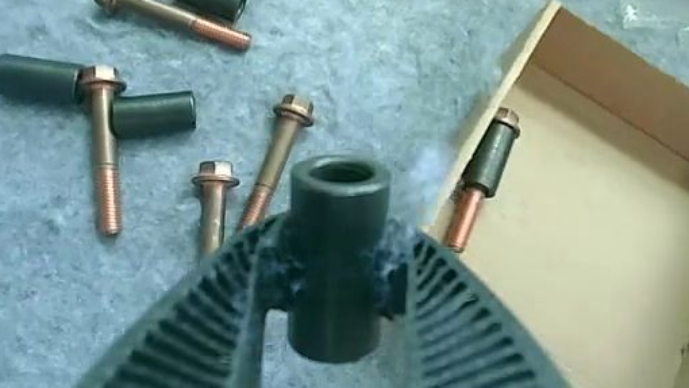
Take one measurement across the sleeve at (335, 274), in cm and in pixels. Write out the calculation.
Real span ≈ 3.8 cm
Opposite edges: (331, 363), (341, 155)
Apparent span = √((341 − 331)² + (363 − 155)²) = 208 px
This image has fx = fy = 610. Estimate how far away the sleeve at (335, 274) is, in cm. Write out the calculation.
Distance from the camera = focal length × real span / apparent span = 610 × 3.8 / 208 = 11.1 cm
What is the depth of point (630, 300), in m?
0.295
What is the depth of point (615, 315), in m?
0.291
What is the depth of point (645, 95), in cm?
31.0
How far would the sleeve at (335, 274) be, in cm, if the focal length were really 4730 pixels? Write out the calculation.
Distance from the camera = focal length × real span / apparent span = 4730 × 3.8 / 208 = 86.4 cm
